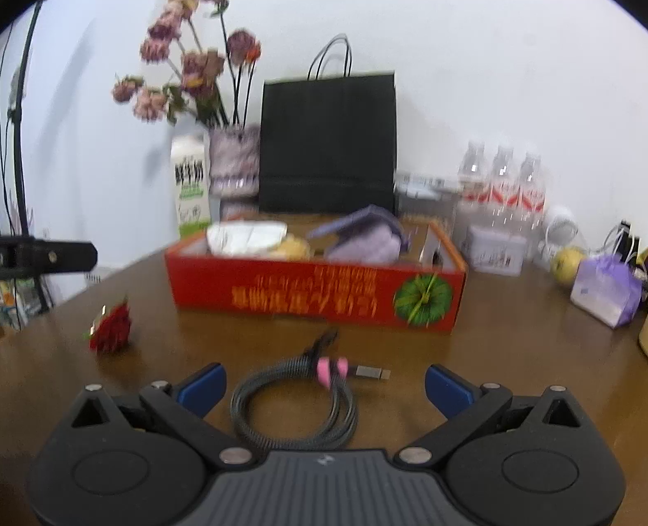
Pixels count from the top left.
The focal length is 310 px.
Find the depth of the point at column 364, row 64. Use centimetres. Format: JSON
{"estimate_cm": 54.5}
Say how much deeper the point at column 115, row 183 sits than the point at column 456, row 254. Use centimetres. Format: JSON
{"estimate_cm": 51.4}
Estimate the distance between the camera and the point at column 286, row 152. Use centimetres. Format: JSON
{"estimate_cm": 54.4}
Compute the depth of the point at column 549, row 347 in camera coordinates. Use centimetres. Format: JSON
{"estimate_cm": 26.0}
